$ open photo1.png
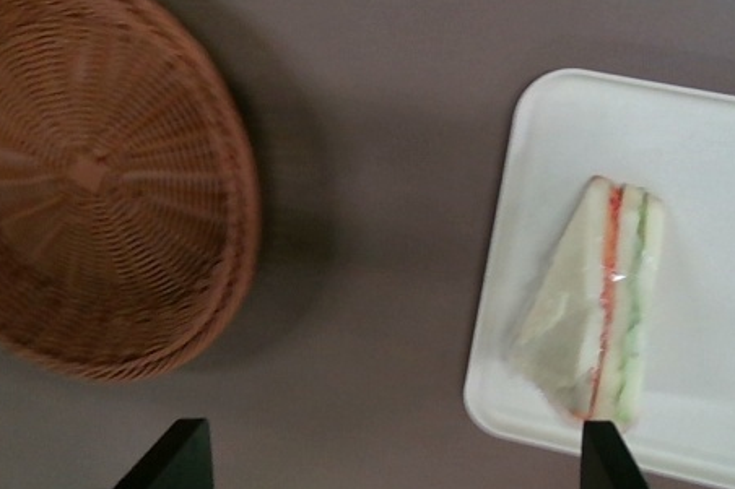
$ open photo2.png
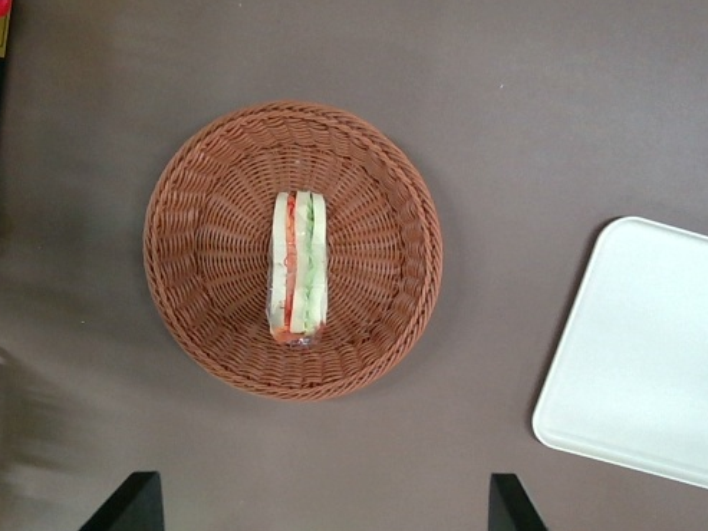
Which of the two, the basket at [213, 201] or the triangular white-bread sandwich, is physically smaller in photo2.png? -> triangular white-bread sandwich
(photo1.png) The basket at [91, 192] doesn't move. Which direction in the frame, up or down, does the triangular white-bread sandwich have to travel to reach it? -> up
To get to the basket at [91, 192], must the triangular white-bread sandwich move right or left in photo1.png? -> left
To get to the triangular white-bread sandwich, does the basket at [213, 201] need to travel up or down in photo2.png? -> down
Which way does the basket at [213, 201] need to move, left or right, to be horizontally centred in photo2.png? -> right
